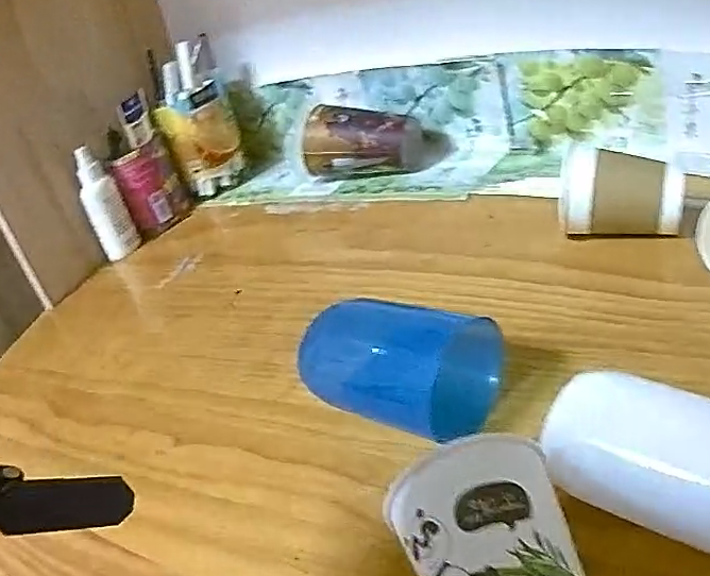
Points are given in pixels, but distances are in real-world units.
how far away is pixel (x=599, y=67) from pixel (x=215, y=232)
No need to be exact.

40 cm.

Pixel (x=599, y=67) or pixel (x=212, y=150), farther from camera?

Pixel (x=212, y=150).

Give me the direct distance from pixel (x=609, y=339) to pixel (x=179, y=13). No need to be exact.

65 cm.

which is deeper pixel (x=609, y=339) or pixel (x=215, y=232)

Pixel (x=215, y=232).

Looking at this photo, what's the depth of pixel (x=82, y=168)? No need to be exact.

67 cm.

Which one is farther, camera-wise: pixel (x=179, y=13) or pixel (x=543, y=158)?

Pixel (x=179, y=13).

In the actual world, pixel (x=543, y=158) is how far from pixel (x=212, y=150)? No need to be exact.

37 cm.

